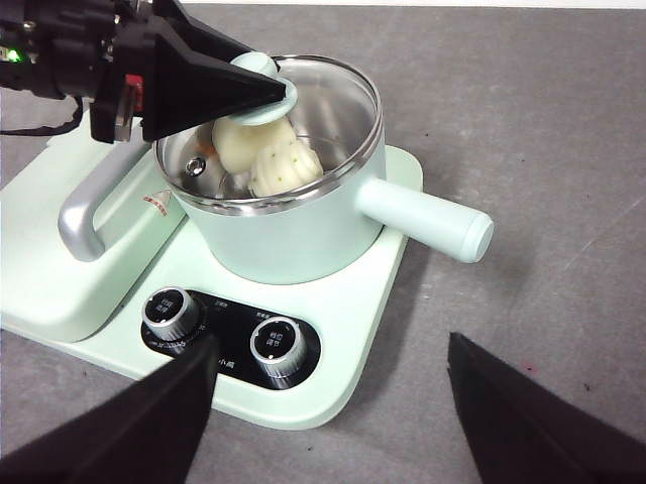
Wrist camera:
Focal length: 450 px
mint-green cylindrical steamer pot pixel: (293, 218)
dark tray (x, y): Dark tray not found
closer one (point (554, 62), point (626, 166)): Point (626, 166)
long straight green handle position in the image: (424, 218)
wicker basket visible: Nope
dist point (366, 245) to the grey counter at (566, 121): 0.293 m
